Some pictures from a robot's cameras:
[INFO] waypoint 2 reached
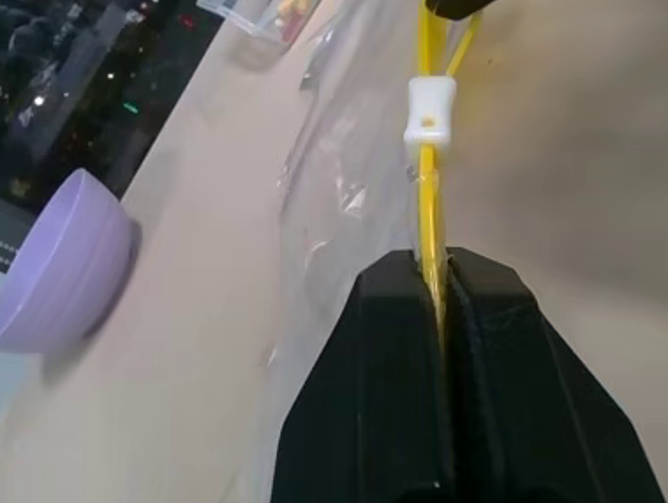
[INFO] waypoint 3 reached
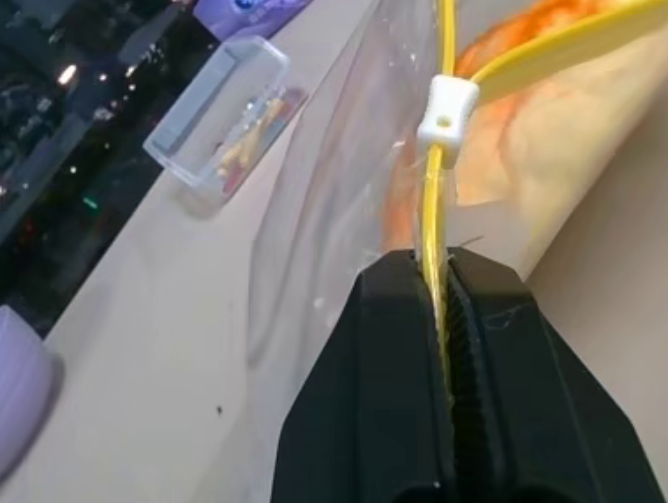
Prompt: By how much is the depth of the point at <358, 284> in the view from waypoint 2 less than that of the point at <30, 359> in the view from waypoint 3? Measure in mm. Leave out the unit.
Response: 333

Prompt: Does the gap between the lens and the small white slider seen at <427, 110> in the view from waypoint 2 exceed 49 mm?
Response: Yes.

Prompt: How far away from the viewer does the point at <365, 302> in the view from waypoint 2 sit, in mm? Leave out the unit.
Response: 79

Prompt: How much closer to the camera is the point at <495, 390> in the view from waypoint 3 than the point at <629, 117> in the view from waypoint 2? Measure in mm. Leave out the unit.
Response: 98

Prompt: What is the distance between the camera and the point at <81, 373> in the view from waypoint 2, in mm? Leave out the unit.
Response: 463

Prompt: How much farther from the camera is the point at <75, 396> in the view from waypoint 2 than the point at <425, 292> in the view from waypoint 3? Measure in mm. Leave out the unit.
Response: 371

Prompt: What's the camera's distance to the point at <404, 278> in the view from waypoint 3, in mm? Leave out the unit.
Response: 84

